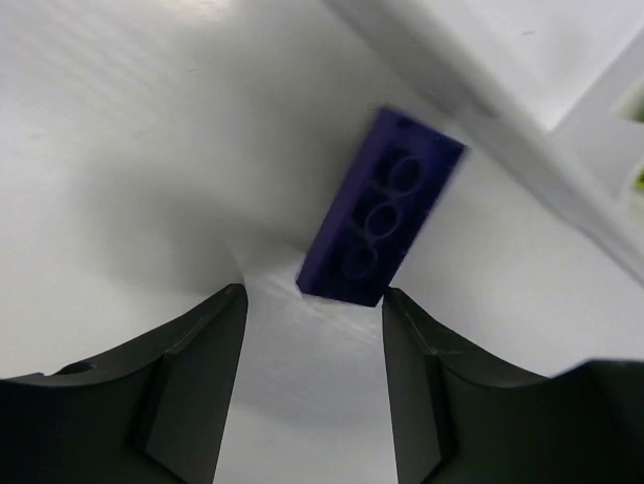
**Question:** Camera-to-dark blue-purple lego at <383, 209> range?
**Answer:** Roughly 130 millimeters from the viewpoint.

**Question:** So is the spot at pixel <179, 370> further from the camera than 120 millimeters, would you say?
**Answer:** no

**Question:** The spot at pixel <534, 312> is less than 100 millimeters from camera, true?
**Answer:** no

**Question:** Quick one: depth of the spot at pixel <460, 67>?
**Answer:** About 127 millimeters.

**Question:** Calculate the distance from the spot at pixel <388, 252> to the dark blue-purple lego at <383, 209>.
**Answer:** Looks like 16 millimeters.

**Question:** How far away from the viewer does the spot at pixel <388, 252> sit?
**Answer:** I'd estimate 137 millimeters.

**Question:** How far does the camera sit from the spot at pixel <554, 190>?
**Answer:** Around 148 millimeters.

